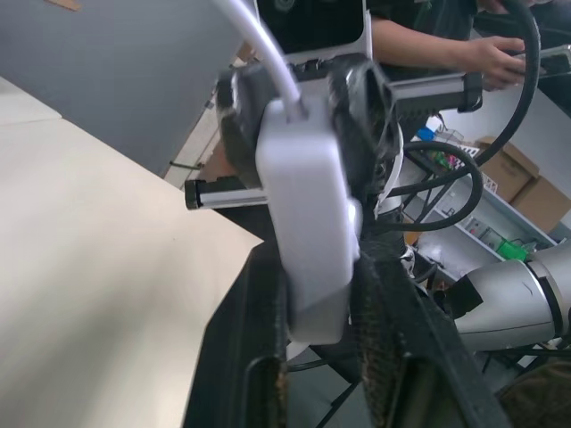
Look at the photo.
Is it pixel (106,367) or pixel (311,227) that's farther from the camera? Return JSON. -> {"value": "pixel (106,367)"}
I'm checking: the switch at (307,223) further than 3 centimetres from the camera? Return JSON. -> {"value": true}
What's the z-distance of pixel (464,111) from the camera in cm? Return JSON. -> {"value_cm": 12.2}
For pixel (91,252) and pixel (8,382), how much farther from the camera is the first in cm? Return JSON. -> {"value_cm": 13.2}
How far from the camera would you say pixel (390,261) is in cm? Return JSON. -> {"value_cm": 7.5}
